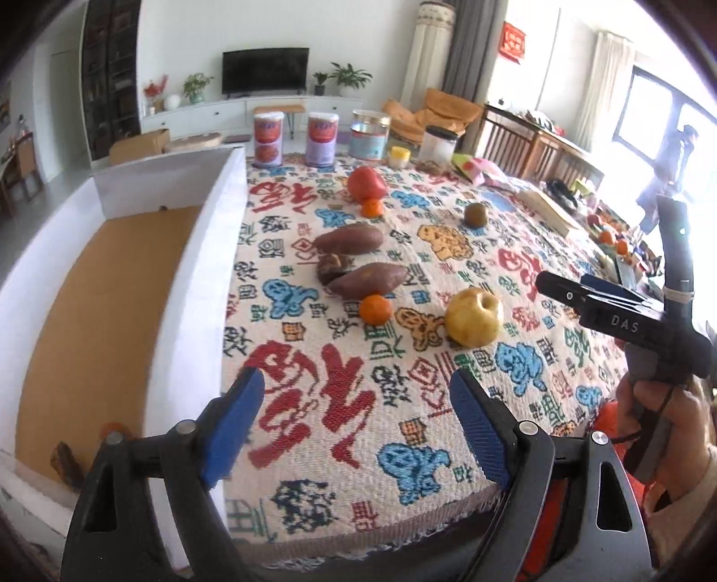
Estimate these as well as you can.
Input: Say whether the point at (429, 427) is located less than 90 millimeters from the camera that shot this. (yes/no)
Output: no
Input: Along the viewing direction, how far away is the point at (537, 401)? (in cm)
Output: 24.3 centimeters
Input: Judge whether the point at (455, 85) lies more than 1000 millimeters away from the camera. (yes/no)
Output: yes
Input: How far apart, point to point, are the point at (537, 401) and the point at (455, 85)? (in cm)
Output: 295.4 centimeters
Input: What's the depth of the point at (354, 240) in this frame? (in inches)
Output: 13.6 inches
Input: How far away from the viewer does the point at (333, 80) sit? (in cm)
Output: 220.7 centimeters
